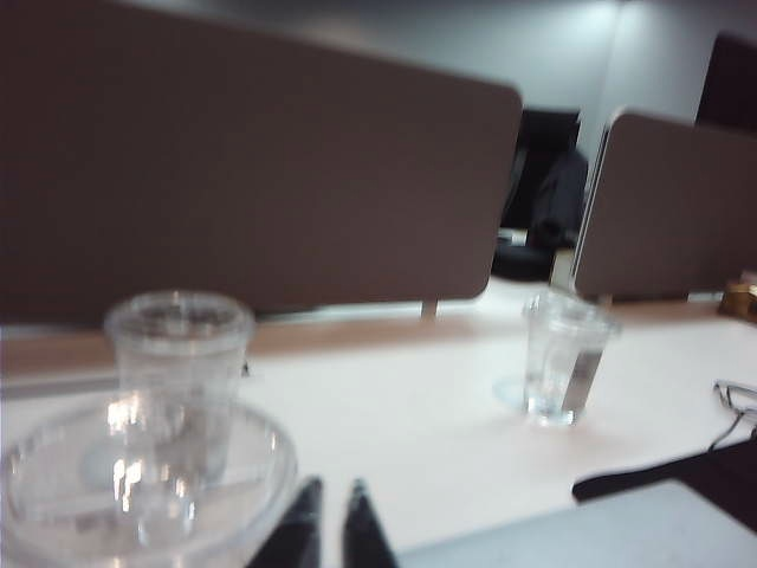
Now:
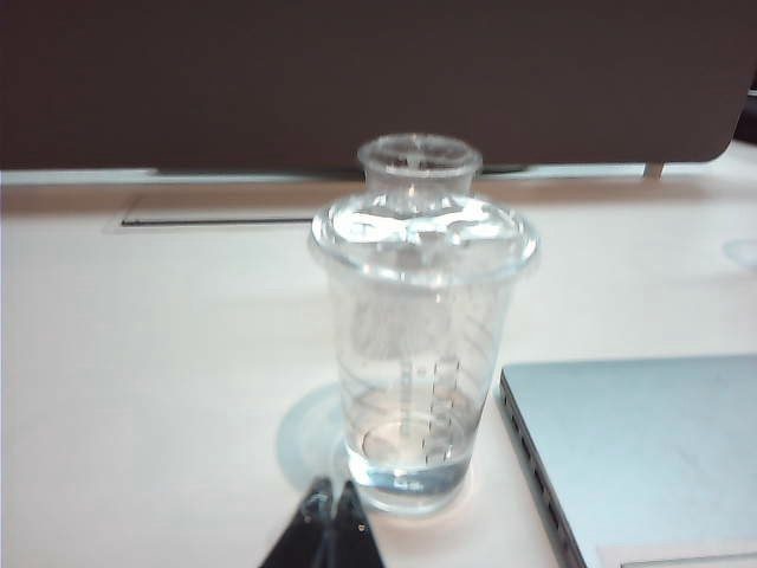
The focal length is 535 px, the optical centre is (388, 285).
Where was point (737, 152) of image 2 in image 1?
[497, 288]
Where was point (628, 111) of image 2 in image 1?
[402, 261]
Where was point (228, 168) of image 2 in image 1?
out of view
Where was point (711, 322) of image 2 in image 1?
[489, 471]
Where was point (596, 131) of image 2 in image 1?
[376, 278]
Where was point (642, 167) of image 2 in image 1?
[419, 307]
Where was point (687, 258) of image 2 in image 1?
[464, 401]
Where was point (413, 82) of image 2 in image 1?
[189, 229]
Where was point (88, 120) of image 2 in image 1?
out of view
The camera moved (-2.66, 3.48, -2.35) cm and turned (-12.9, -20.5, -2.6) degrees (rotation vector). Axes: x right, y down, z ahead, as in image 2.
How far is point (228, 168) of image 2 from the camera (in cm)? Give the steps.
Match in image 1: out of view, so can't triangulate
Depth ≈ 71.2 cm
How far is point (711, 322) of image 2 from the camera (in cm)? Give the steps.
Match in image 1: (489, 471)
Lens distortion: small
Without the rotation = (489, 471) rotated by (12.9, 20.5, 2.6) degrees = (693, 368)
Shift in y = 368 − 322 = 46 px
Pixels from centre = 368 − 285 = 83 px
Depth = (focal length × move down − pixels from centre × move ahead) ÷ shift = (535 × 3.48 − 83 × (-2.35)) ÷ 46 = (1861.8 − (-195.05)) ÷ 46 = 2056.85 ÷ 46 = 44.7 cm
